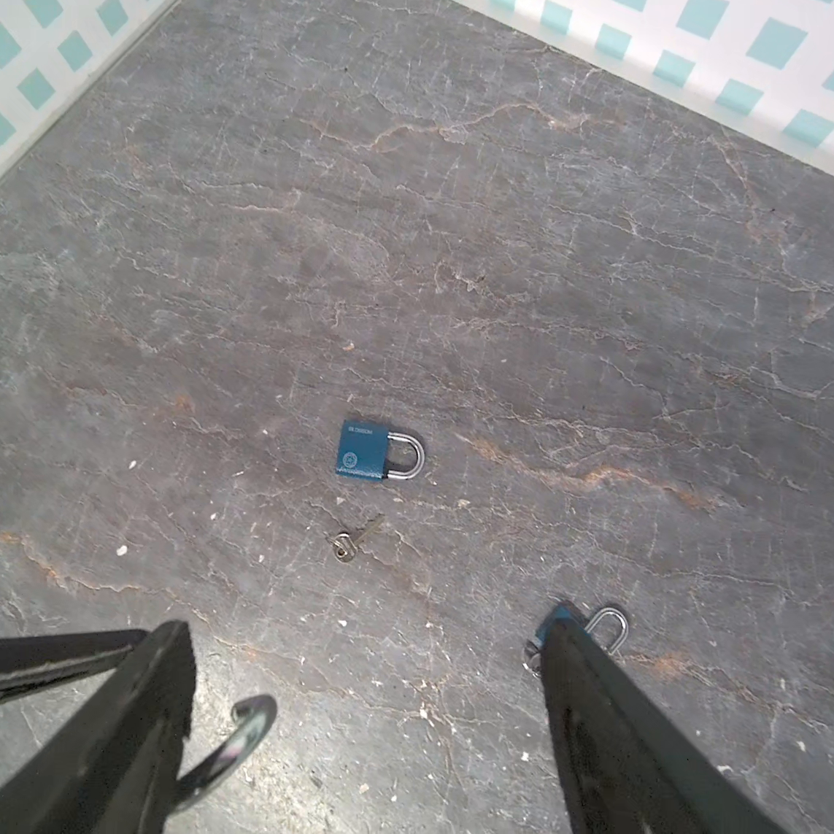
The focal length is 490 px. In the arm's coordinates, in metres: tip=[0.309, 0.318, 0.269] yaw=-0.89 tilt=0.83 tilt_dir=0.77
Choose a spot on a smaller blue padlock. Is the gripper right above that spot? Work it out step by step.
Smaller blue padlock: pixel (363, 443)
Spot straight below the gripper: (402, 597)
Error right in the picture ≈ -0.024 m
Error up in the picture ≈ 0.097 m
Picture right, in the arm's axes = (cos(yaw), sin(yaw)) = (cos(-0.89), sin(-0.89)) = (0.629, -0.777)
Picture up, in the arm's axes = (-sin(yaw), cos(yaw)) = (0.777, 0.629)
Move = error right × picture right + error up × picture up = -0.024 × (0.629, -0.777) + 0.097 × (0.777, 0.629) = (0.060, 0.080) m
New position = tip + move = (0.309, 0.318) + (0.060, 0.080) = (0.369, 0.398) m
Distance to move = √(0.060² + 0.080²) = 0.100 m
Lined up (within 0.02 m)? 0.100 ≥ 0.02, so no
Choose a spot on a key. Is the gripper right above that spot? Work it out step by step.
Key: pixel (344, 543)
Spot straight below the gripper: (402, 597)
Error right in the picture ≈ -0.040 m
Error up in the picture ≈ 0.034 m
Picture right, in the arm's axes = (cos(yaw), sin(yaw)) = (cos(-0.89), sin(-0.89)) = (0.629, -0.777)
Picture up, in the arm's axes = (-sin(yaw), cos(yaw)) = (0.777, 0.629)
Move = error right × picture right + error up × picture up = -0.040 × (0.629, -0.777) + 0.034 × (0.777, 0.629) = (0.001, 0.052) m
New position = tip + move = (0.309, 0.318) + (0.001, 0.052) = (0.310, 0.370) m
Distance to move = √(0.001² + 0.052²) = 0.052 m
Lined up (within 0.02 m)? 0.052 ≥ 0.02, so no
